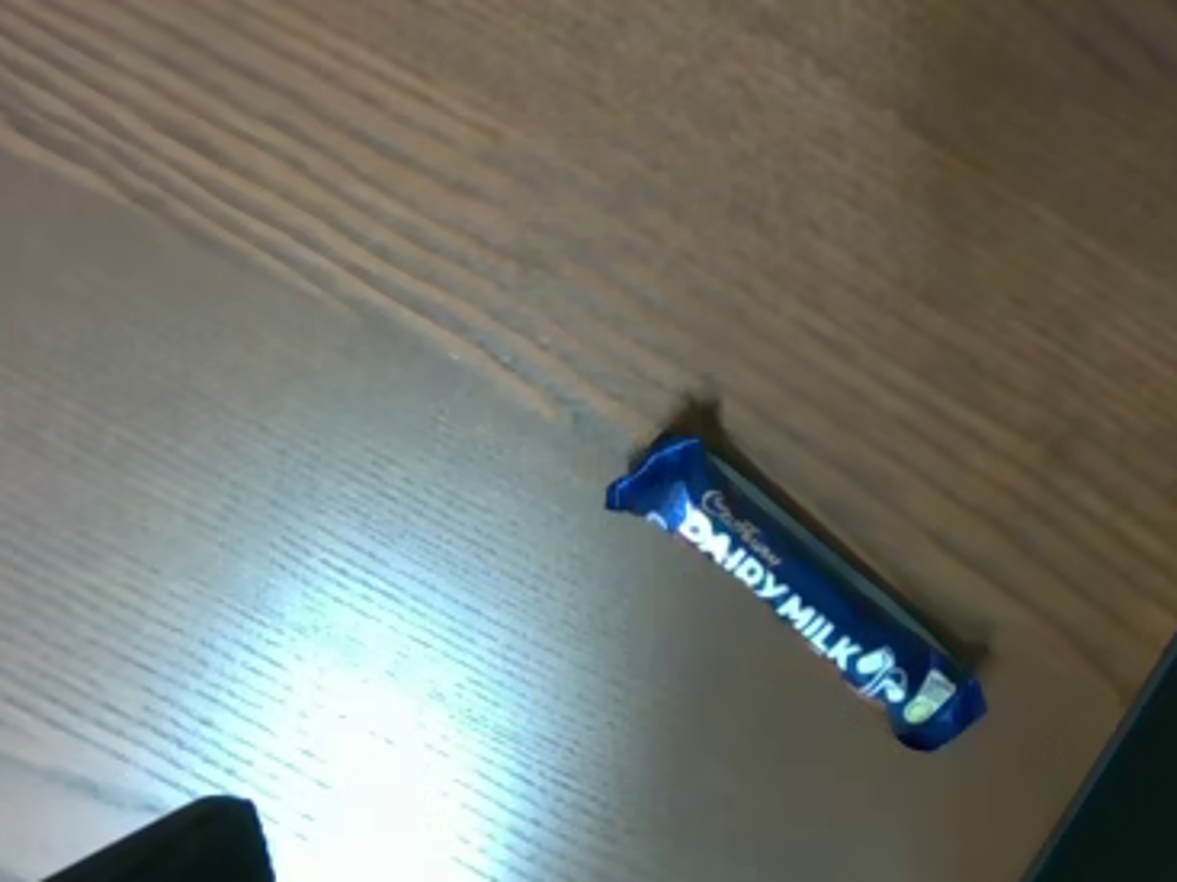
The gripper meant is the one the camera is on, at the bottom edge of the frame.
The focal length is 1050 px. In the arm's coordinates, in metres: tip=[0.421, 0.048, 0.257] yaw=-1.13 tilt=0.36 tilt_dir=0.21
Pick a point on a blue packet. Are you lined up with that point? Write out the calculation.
Blue packet: pixel (684, 489)
Going straight down, the gripper lands at: (670, 513)
Error right in the image ≈ 0.005 m
Error up in the image ≈ 0.008 m
Image right, in the arm's axes = (cos(yaw), sin(yaw)) = (cos(-1.13), sin(-1.13)) = (0.427, -0.904)
Image up, in the arm's axes = (-sin(yaw), cos(yaw)) = (0.904, 0.427)
Move = error right × image right + error up × image up = 0.005 × (0.427, -0.904) + 0.008 × (0.904, 0.427) = (0.009, -0.001) m
Target = tip + move = (0.421, 0.048) + (0.009, -0.001) = (0.430, 0.047) m
Length of the move = √(0.009² + (-0.001)²) = 0.009 m
Lined up (within 0.02 m)? 0.009 < 0.02, so yes
